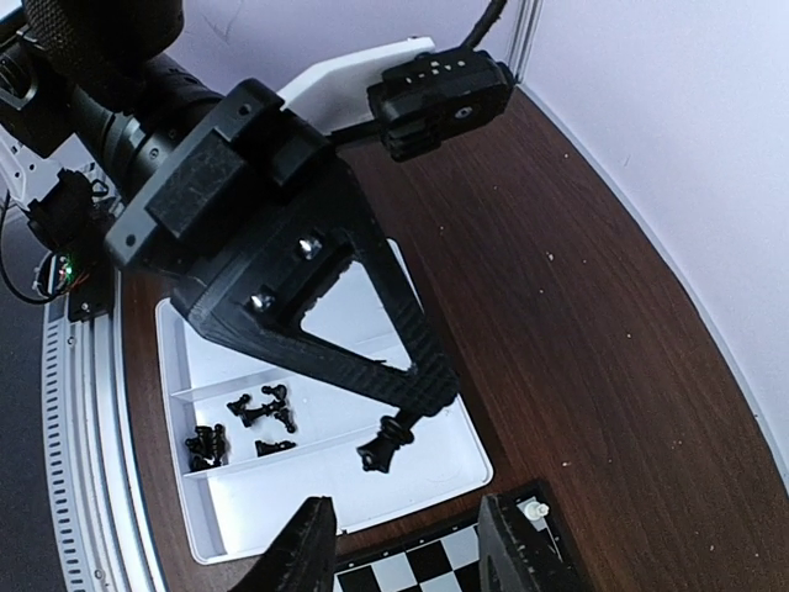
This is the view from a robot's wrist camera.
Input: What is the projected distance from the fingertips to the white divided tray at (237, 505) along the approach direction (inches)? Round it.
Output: 7 inches
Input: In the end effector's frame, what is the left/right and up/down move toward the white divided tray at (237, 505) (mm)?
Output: 154 millimetres left, then 229 millimetres down
